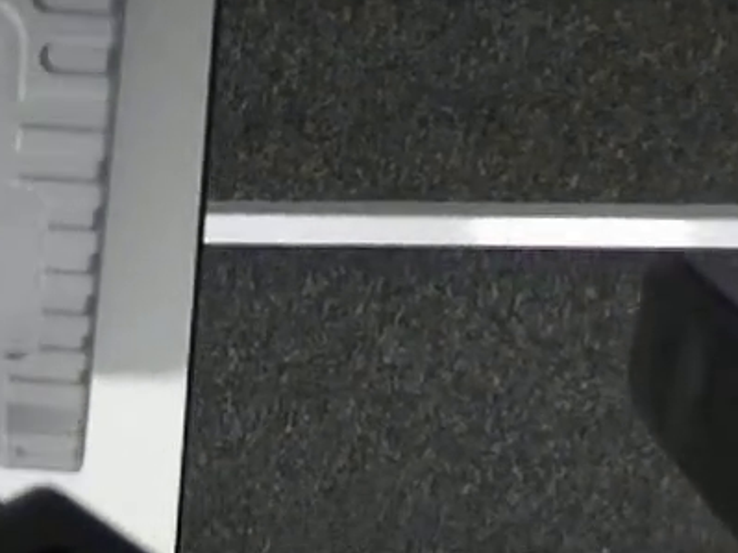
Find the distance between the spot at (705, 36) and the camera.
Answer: 1.169 m
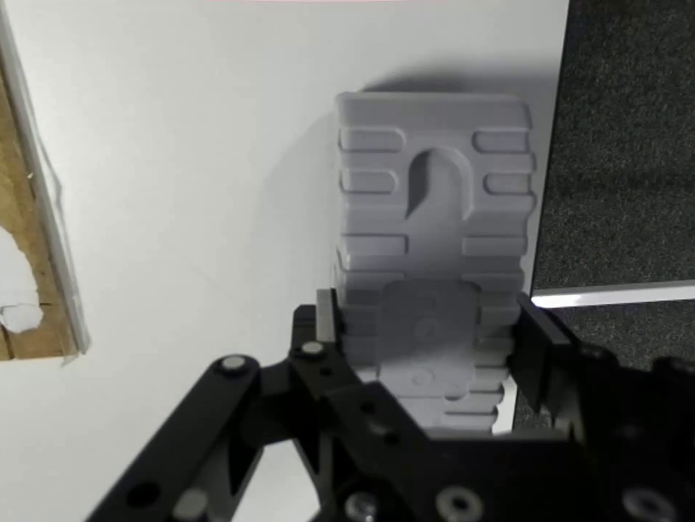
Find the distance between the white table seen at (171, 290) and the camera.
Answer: 0.203 m
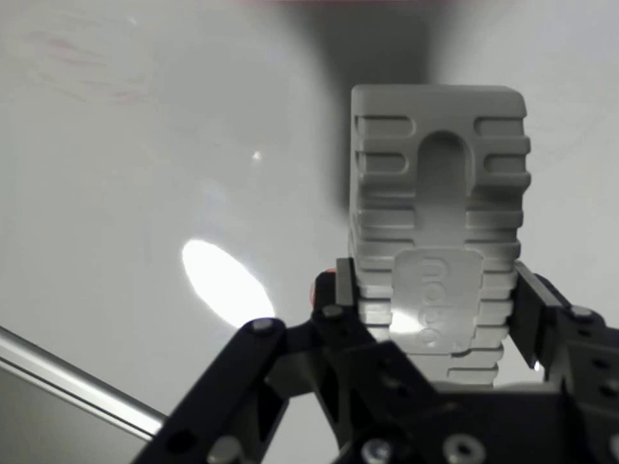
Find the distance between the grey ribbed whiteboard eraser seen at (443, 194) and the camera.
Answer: 0.139 m
